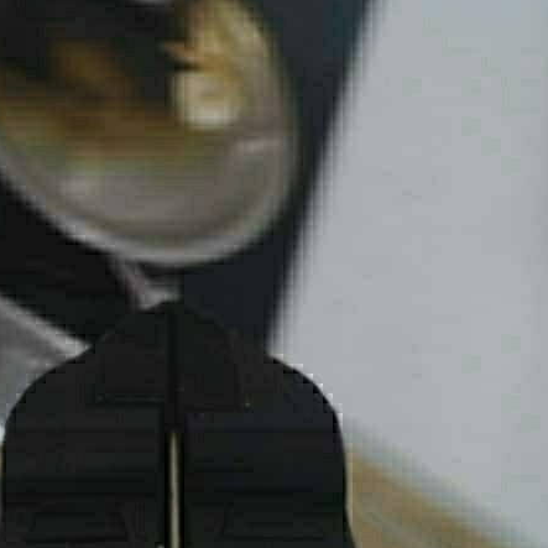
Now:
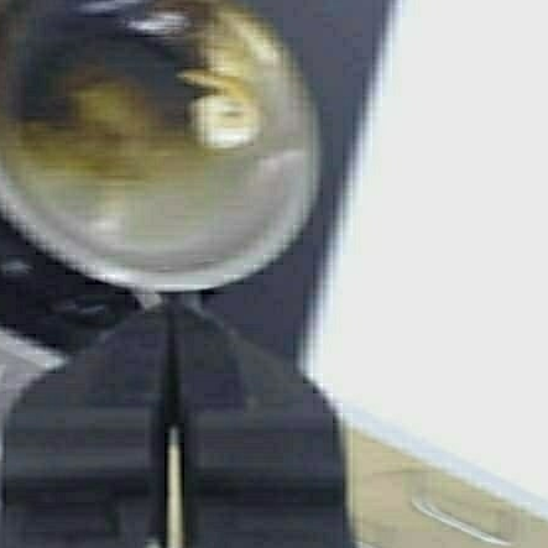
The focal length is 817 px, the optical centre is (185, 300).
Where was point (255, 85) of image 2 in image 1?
[235, 66]
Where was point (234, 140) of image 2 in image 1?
[214, 119]
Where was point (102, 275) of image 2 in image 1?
[79, 236]
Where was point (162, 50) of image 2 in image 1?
[143, 15]
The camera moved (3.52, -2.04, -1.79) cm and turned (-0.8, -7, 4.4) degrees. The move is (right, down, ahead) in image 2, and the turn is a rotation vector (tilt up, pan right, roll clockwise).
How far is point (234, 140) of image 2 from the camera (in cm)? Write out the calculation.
Same point in image 1: (214, 119)
Lens distortion: small
Corrected for the turn = (214, 119) rotated by (0.8, 7, -4.4) degrees = (300, 99)
Shift in x = 300 - 234 = 66 px
Pixels from centre = 300 - 185 = 115 px
Depth = (focal length * move right - pixels from centre * move ahead) / shift = (817 * 3.52 - 115 * (-1.79)) / 66 = (2875.84 - (-205.85)) / 66 = 3081.69 / 66 = 46.7 cm
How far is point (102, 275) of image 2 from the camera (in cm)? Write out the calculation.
Same point in image 1: (79, 236)
Lens distortion: small
Corrected for the turn = (79, 236) rotated by (0.8, 7, -4.4) degrees = (174, 230)
Shift in x = 174 - 102 = 72 px
Pixels from centre = 174 - 185 = -11 px
Depth = (focal length * move right - pixels from centre * move ahead) / shift = (817 * 3.52 - (-11) * (-1.79)) / 72 = (2875.84 - 19.69) / 72 = 2856.15 / 72 = 39.7 cm
